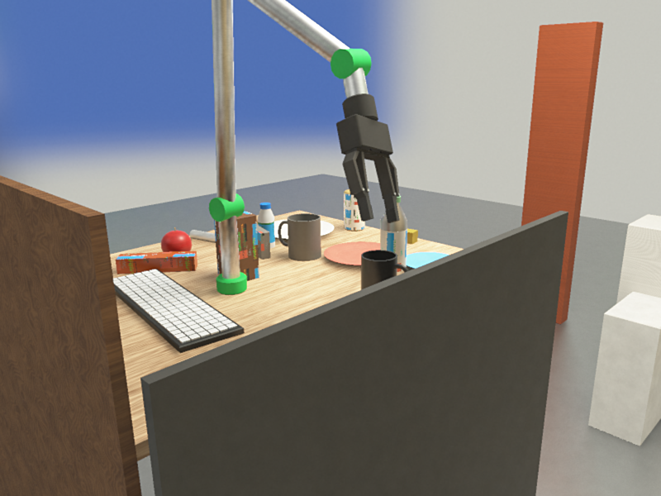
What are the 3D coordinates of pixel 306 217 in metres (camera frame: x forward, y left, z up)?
(1.550, 0.064, 0.084)

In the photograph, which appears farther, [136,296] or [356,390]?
[136,296]

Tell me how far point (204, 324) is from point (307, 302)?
239mm

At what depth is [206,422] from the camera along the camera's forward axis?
0.700m

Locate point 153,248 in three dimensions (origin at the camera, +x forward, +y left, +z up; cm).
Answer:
(162.4, 50.6, -0.1)

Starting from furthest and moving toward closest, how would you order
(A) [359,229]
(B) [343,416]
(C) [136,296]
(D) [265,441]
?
(A) [359,229]
(C) [136,296]
(B) [343,416]
(D) [265,441]

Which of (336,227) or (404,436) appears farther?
(336,227)

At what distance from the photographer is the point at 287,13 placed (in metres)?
1.046

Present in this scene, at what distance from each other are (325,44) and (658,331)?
1622 mm

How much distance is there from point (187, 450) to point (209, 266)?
0.816 m

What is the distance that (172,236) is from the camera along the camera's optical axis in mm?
1496

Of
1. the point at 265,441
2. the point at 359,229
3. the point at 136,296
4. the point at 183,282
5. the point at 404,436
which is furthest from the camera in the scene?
the point at 359,229

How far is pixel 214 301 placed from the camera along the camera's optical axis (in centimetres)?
124.3

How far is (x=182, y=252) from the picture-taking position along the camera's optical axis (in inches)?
57.19

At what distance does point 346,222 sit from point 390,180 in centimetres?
73.9

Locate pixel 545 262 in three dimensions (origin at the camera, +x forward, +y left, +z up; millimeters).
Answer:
(1330, -503, -34)

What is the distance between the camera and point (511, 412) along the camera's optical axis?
1368 millimetres

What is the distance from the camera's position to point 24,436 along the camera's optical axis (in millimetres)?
1124

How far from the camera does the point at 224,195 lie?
121.8 centimetres

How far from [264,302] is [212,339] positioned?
21.0cm

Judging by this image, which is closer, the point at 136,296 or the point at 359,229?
the point at 136,296

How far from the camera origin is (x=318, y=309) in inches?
32.35

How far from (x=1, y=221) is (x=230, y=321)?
0.429 metres
